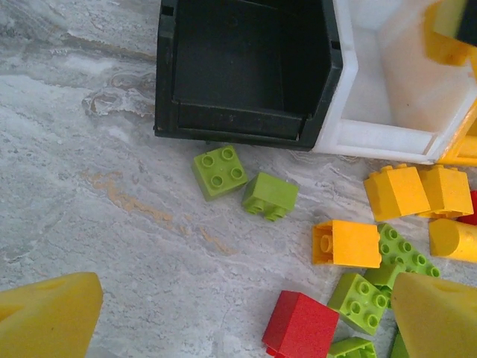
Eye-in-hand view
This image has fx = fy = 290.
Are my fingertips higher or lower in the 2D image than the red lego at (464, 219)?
In the 2D image, the fingertips appear lower than the red lego at (464, 219).
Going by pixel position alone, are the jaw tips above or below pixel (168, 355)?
The jaw tips appear above pixel (168, 355) in the camera image.
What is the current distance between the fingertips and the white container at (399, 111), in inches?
10.7 inches.
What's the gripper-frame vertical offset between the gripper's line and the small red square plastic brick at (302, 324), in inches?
Just 3.6 inches down.
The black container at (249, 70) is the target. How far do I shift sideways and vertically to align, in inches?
Go 0.1 inches right and 1.8 inches up.
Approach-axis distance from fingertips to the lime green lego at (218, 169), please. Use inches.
Close to 5.0 inches.
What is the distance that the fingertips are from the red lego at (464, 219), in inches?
Approximately 11.0 inches.
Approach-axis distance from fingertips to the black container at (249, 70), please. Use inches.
Approximately 8.5 inches.
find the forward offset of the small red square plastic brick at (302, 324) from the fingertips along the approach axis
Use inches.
That'd be 2.3 inches.
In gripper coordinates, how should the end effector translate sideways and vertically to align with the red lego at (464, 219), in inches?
The gripper should go 8.2 inches right and 3.2 inches down.
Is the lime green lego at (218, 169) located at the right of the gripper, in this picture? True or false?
false
